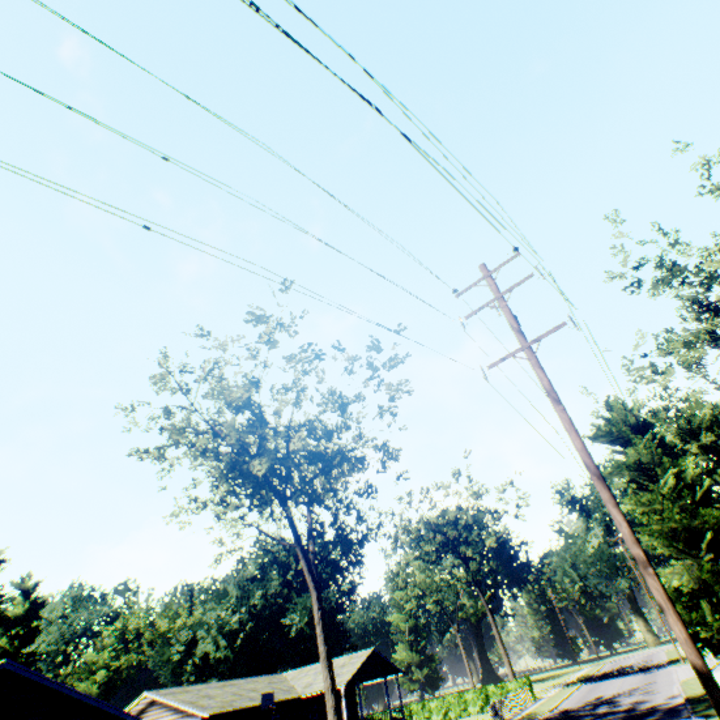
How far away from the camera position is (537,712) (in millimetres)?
30871

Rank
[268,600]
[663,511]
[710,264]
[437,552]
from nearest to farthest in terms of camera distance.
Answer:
[710,264] < [663,511] < [437,552] < [268,600]

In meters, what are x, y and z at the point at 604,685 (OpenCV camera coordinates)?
(22.65, 30.01, 38.49)

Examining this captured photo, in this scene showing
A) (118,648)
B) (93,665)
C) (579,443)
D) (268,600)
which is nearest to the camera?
(579,443)

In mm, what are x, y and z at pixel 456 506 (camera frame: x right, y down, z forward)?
(11091, 16574, 47320)

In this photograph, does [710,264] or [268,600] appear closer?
[710,264]

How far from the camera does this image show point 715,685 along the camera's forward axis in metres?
5.79

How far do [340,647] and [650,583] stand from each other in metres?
59.8

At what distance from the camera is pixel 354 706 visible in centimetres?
4269

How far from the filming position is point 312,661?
5307cm

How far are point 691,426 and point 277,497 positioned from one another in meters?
49.0

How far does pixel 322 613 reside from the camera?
73.9 ft

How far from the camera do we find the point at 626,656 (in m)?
71.0

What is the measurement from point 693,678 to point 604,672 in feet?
102

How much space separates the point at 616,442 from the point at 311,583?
21.5 metres

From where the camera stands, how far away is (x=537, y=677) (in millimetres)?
76951

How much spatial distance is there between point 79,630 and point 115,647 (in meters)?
7.38

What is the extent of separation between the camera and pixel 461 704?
42.4m

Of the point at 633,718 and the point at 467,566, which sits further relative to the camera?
the point at 467,566

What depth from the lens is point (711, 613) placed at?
2103 cm

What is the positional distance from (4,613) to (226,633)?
92.8ft

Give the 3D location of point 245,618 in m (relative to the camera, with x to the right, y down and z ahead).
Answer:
(-13.55, 30.97, 51.57)
